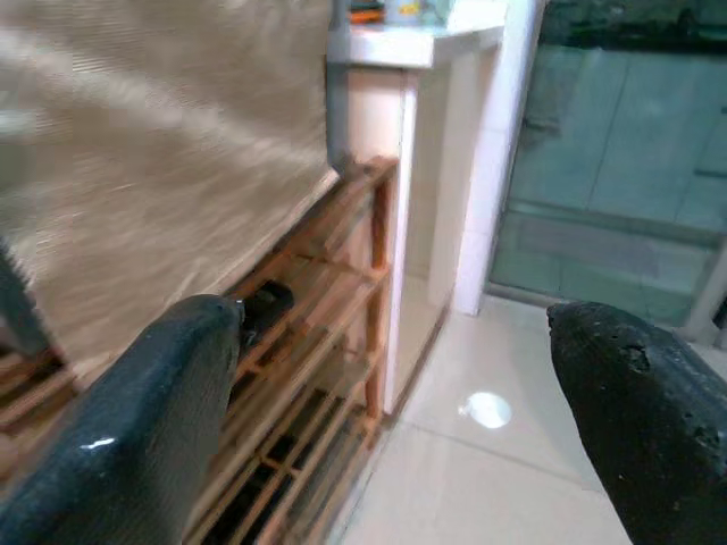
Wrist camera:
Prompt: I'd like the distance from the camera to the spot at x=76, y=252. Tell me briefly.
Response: I'd say 28.3cm.

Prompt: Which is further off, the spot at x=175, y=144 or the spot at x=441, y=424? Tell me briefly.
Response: That's the spot at x=441, y=424.

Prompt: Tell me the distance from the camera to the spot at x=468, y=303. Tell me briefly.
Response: Its depth is about 139.7cm.

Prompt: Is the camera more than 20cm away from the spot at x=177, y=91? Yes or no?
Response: Yes.

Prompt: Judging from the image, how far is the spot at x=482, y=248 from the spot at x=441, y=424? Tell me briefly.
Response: Looks like 50.3cm.

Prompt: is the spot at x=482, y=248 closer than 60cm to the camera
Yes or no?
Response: No.

